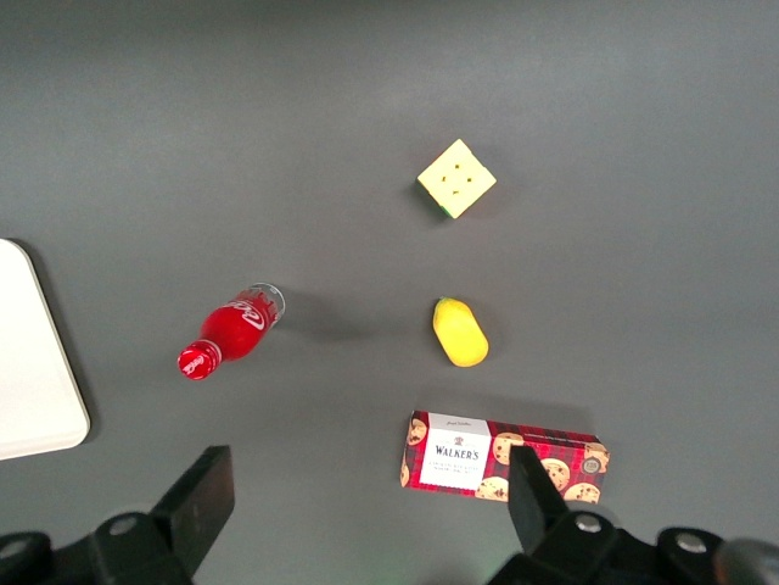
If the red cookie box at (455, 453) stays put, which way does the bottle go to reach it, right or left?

right

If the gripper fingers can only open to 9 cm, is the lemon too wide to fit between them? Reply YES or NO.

NO

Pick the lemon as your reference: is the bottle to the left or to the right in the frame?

left

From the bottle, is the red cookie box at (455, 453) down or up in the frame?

down

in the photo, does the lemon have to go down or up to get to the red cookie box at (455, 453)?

down

